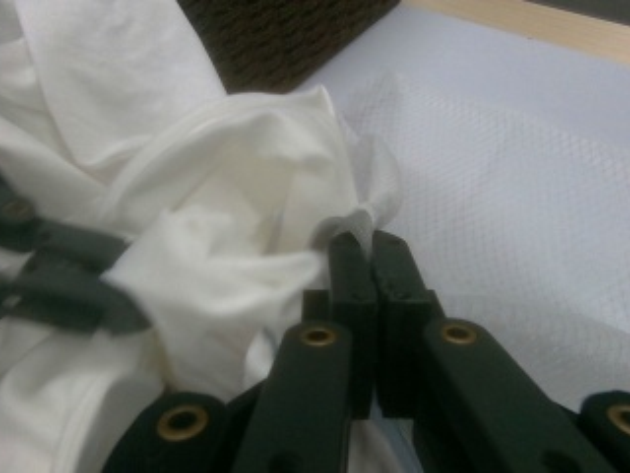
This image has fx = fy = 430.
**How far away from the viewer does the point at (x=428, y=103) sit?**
33.1 centimetres.

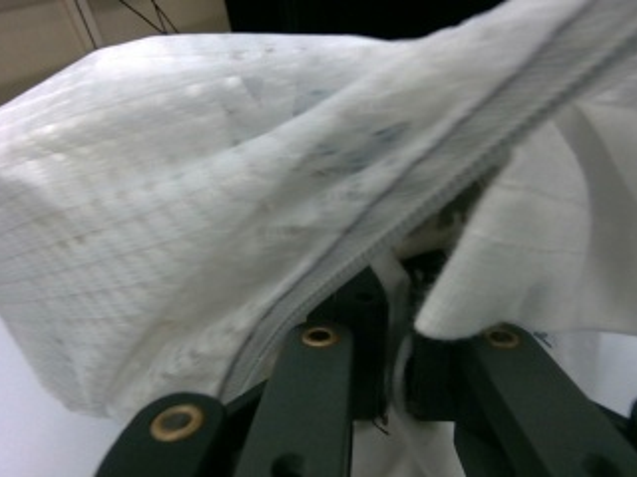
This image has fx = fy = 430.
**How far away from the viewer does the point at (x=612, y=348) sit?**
22.9 centimetres.

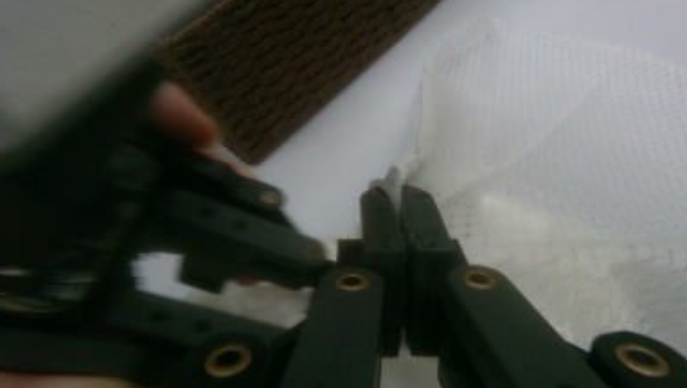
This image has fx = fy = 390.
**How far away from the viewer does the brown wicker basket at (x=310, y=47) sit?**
29.5 centimetres.

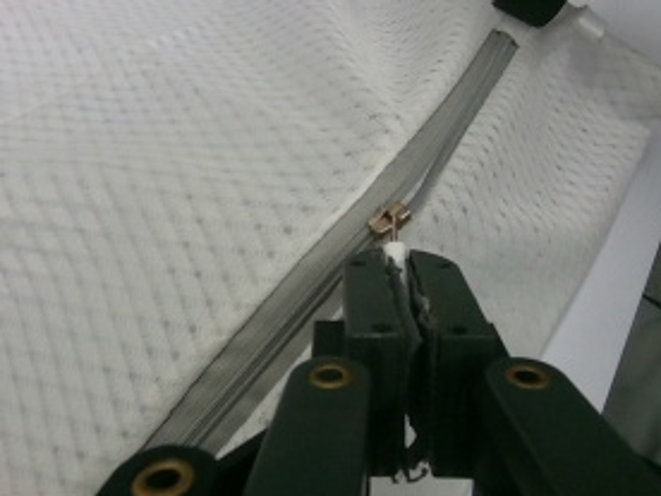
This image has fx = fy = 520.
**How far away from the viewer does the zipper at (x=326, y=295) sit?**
16.2 centimetres.

